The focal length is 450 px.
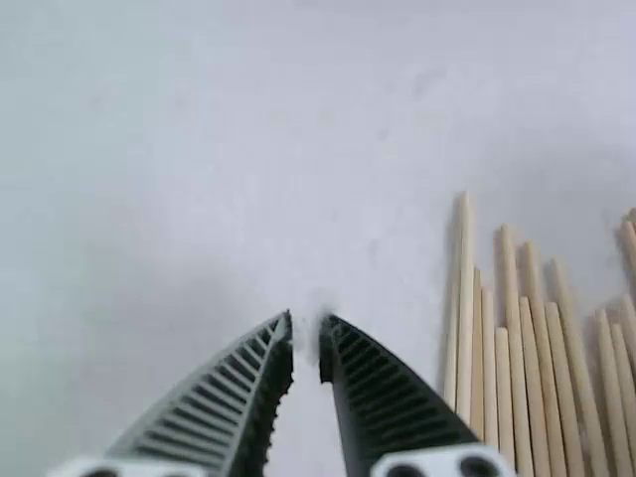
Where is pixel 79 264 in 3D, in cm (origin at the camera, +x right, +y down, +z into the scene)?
(-13.0, 1.4, 24.5)

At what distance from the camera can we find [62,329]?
231mm

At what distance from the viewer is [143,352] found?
0.219 meters

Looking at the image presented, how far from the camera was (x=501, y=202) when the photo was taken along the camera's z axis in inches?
8.88

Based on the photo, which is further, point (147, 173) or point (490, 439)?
point (147, 173)

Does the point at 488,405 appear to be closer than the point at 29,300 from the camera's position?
Yes

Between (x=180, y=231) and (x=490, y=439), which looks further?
(x=180, y=231)

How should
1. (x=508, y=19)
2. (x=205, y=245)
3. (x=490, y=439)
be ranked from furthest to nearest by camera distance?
(x=508, y=19) > (x=205, y=245) > (x=490, y=439)

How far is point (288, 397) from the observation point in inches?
7.95

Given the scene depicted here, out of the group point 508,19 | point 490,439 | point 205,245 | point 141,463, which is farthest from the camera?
point 508,19

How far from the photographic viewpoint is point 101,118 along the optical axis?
0.942 feet

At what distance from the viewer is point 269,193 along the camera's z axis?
0.810ft

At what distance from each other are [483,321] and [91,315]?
0.633 feet

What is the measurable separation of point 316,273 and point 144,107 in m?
0.162

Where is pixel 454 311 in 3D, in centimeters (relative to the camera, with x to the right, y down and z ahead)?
(6.2, 3.3, 20.6)

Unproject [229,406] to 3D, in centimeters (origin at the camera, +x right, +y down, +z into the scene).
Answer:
(-1.8, 3.4, 9.1)

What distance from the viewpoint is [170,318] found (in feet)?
0.737

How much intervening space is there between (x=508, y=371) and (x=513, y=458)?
3.4cm

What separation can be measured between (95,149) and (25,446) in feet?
0.547

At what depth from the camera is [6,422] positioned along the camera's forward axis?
0.215 metres

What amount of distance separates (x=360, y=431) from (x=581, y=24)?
11.16 inches

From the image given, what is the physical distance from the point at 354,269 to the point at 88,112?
204 mm

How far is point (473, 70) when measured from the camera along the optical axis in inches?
10.32
